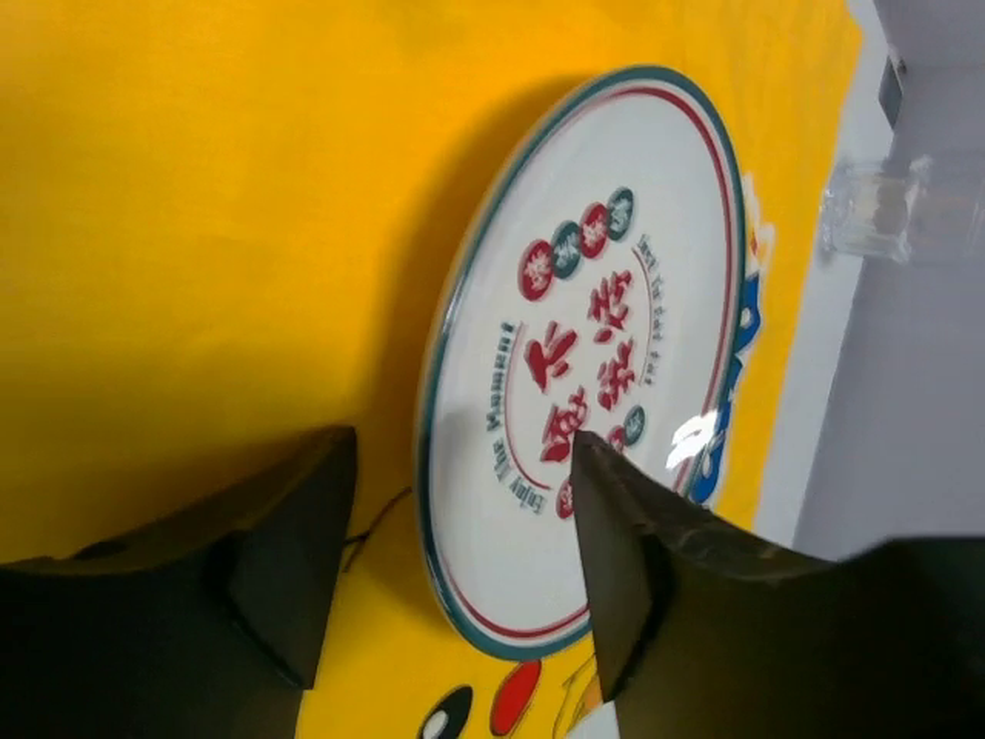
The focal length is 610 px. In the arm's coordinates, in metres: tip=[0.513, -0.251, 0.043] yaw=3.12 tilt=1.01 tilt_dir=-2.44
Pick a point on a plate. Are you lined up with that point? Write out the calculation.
Plate: at (590, 316)
Spot straight below the gripper: (439, 436)
Gap right in the image ~ 0.083 m
Gap up in the image ~ 0.018 m
Image right, in the arm's axes = (cos(yaw), sin(yaw)) = (cos(3.12), sin(3.12)) = (-1.000, 0.022)
Image up, in the arm's axes = (-sin(yaw), cos(yaw)) = (-0.022, -1.000)
Move = gap right * image right + gap up * image up = 0.083 * (-1.000, 0.022) + 0.018 * (-0.022, -1.000) = (-0.083, -0.016) m
Target = tip + move = (0.513, -0.251) + (-0.083, -0.016) = (0.430, -0.267) m
Distance to move = sqrt((-0.083)**2 + (-0.016)**2) = 0.085 m
Lined up (within 0.02 m)? 0.085 >= 0.02, so no
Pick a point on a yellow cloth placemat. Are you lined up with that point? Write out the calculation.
Yellow cloth placemat: at (243, 183)
Spot straight below the gripper: (439, 436)
Gap right in the image ~ -0.039 m
Gap up in the image ~ 0.061 m
Image right, in the arm's axes = (cos(yaw), sin(yaw)) = (cos(3.12), sin(3.12)) = (-1.000, 0.022)
Image up, in the arm's axes = (-sin(yaw), cos(yaw)) = (-0.022, -1.000)
Move = gap right * image right + gap up * image up = -0.039 * (-1.000, 0.022) + 0.061 * (-0.022, -1.000) = (0.038, -0.062) m
Target = tip + move = (0.513, -0.251) + (0.038, -0.062) = (0.551, -0.313) m
Distance to move = sqrt(0.038**2 + (-0.062)**2) = 0.073 m
Lined up (within 0.02 m)? 0.073 >= 0.02, so no
